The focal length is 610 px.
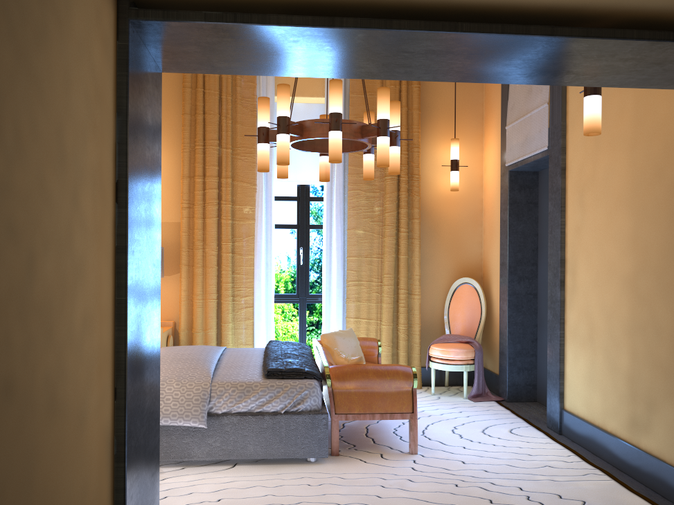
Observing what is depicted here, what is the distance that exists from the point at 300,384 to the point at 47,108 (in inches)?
109

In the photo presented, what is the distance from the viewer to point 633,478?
370 centimetres

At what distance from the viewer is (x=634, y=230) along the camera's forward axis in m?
3.76

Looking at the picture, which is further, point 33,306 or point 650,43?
point 650,43

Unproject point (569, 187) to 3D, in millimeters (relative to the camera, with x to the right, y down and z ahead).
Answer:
(1739, -490, 4620)

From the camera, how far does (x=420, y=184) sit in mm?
6479

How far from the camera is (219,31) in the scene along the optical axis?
2166 mm

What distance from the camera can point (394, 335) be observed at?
630 cm

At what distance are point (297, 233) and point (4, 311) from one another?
539cm

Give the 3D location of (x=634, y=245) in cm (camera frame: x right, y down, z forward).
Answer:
(181, -4, 376)

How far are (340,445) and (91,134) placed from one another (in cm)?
311

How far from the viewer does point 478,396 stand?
19.2 feet

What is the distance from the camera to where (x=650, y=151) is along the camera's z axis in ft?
11.8

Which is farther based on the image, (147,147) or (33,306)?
(147,147)

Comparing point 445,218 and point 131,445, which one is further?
point 445,218

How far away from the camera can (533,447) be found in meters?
4.27

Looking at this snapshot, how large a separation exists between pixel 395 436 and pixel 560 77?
9.35 ft

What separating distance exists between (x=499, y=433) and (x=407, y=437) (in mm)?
721

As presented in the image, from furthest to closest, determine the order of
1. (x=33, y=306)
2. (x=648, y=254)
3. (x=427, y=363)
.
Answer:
(x=427, y=363) > (x=648, y=254) > (x=33, y=306)

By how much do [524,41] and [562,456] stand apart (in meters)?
2.93

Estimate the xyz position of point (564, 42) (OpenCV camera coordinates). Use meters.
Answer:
(0.83, -0.77, 2.26)

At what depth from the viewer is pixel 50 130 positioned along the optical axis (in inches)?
57.8

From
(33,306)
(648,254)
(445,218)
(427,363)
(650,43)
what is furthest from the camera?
(445,218)
